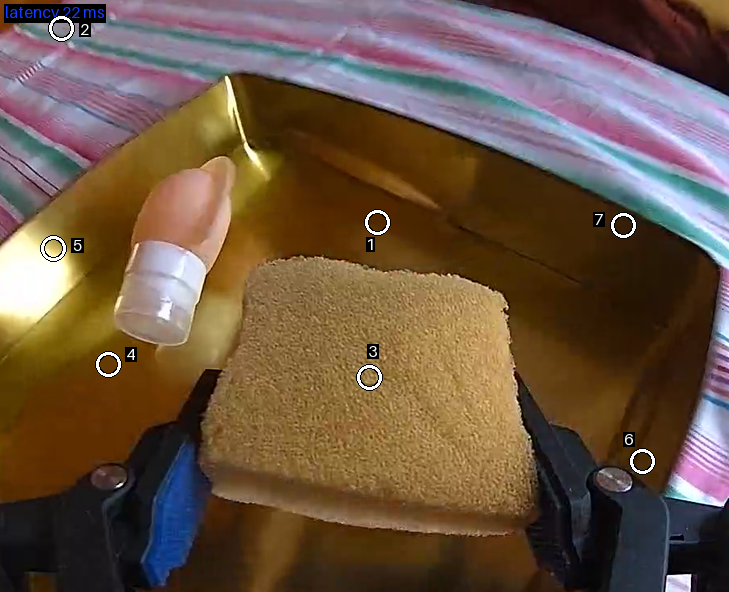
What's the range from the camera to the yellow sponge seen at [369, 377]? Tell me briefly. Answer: I'd estimate 9.5 centimetres.
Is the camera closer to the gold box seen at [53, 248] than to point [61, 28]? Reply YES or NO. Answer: YES
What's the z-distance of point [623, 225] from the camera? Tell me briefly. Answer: Roughly 17.7 centimetres from the viewpoint.
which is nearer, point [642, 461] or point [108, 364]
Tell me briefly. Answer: Point [642, 461], it seems.
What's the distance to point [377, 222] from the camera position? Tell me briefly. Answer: Point [377, 222] sits about 24.8 centimetres away.
